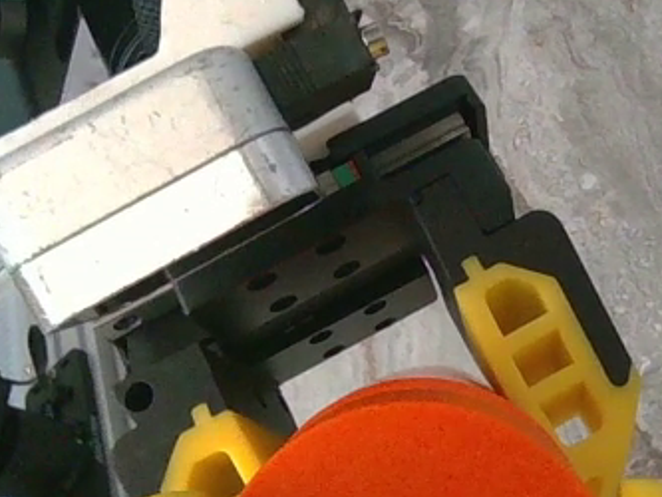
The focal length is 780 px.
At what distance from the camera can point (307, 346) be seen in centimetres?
19.7

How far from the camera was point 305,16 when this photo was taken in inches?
4.43

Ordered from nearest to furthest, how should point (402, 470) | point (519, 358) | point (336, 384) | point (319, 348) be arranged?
point (402, 470)
point (519, 358)
point (319, 348)
point (336, 384)

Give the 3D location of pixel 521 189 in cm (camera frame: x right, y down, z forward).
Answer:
(11.6, -3.6, 46.2)

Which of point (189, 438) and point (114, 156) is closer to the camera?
point (114, 156)

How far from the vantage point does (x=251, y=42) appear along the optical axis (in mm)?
111

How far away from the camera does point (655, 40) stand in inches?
17.55

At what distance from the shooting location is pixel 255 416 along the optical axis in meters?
0.17

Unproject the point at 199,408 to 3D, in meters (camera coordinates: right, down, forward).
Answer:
(-0.026, 0.032, 0.157)

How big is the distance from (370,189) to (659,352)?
0.26m

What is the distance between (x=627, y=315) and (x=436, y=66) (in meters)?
0.25

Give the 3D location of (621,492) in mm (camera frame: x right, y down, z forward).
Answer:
(33, 28, 87)

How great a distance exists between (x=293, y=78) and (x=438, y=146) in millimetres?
63

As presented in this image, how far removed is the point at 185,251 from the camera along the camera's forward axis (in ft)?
0.34

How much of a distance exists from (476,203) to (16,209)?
8.9cm

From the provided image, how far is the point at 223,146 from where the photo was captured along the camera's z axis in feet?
0.33

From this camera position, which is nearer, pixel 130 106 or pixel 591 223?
pixel 130 106

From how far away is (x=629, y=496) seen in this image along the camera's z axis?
3.30 inches

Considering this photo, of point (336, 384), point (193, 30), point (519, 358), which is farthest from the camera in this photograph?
point (336, 384)

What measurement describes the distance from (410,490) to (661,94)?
1.322ft

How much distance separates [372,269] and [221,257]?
1.53 inches

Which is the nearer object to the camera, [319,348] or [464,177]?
[464,177]

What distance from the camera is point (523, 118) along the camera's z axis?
0.49 m
